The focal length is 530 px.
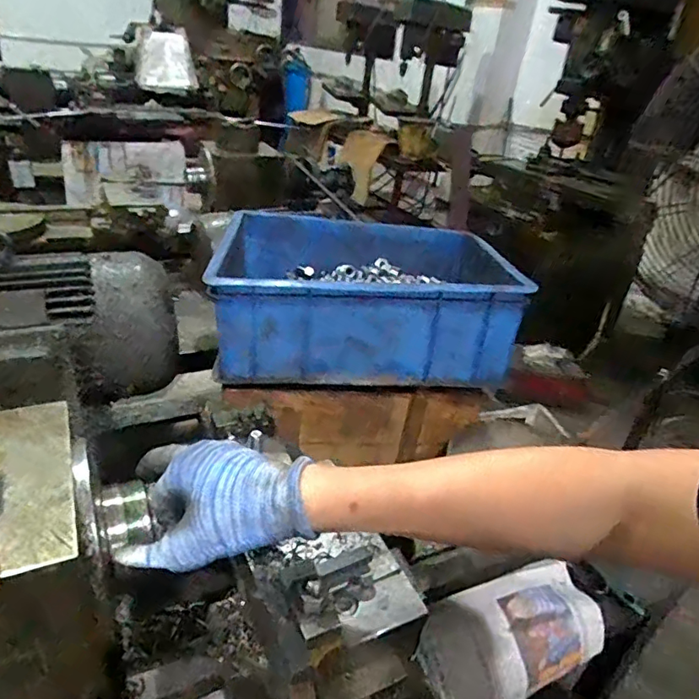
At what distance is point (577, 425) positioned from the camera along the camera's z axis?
92.66 inches

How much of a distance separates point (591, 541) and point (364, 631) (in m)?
0.171

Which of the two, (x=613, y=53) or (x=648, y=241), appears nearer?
(x=648, y=241)

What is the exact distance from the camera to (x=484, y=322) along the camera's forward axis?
0.659m

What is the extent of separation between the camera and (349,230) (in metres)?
0.883

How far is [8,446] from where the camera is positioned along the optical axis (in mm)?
357

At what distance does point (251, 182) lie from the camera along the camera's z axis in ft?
4.238

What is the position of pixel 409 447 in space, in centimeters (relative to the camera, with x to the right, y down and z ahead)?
(8.5, 13.8, 74.9)

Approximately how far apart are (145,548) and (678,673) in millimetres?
1639

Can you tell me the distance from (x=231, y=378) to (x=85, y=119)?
233.3cm

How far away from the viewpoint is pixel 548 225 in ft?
7.687

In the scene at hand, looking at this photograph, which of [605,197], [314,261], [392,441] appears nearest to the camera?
[392,441]

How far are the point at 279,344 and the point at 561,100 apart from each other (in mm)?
2141

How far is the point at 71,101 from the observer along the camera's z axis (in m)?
2.432

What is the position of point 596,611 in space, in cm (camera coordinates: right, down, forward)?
(28.5, 30.3, 61.1)

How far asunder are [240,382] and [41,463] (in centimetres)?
32.3

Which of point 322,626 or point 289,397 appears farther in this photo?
point 289,397

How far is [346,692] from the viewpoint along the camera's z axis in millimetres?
381

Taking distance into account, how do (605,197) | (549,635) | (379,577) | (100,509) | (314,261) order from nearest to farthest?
1. (100,509)
2. (379,577)
3. (549,635)
4. (314,261)
5. (605,197)

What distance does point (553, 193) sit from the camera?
225.2cm

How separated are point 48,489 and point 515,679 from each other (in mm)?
500

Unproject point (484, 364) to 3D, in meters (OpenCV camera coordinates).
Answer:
(0.176, 0.019, 0.693)

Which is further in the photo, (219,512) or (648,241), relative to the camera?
(648,241)
